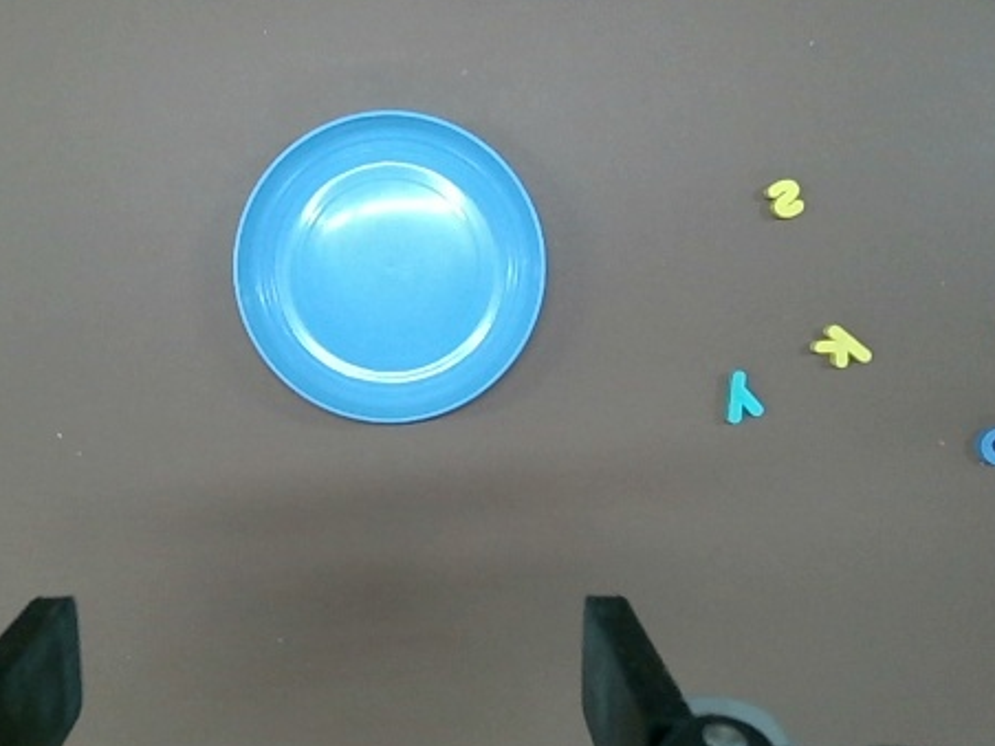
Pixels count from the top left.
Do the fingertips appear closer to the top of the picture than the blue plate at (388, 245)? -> No.
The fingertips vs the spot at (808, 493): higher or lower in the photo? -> Lower.
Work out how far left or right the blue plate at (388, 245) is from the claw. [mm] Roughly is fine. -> 10 mm right.
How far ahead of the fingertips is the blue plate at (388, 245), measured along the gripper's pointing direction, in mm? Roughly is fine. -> 399 mm.
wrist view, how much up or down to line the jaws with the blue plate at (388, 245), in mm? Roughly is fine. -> 59 mm up.
